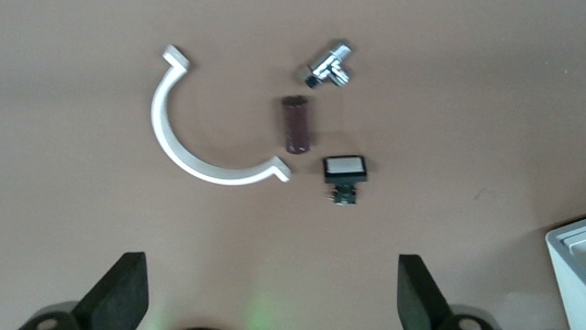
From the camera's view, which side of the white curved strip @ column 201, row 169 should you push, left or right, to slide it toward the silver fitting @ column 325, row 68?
Left
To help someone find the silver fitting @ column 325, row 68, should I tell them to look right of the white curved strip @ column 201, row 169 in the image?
Yes
